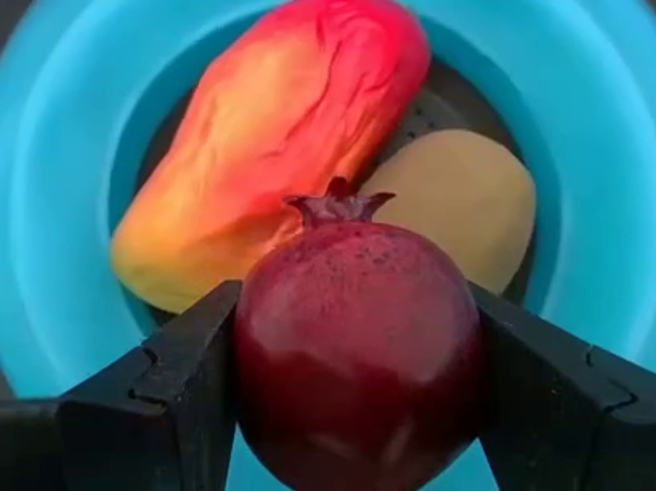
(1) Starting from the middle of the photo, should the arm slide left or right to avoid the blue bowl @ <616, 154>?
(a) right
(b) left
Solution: b
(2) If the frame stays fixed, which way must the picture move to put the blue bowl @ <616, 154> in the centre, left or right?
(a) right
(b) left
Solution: b
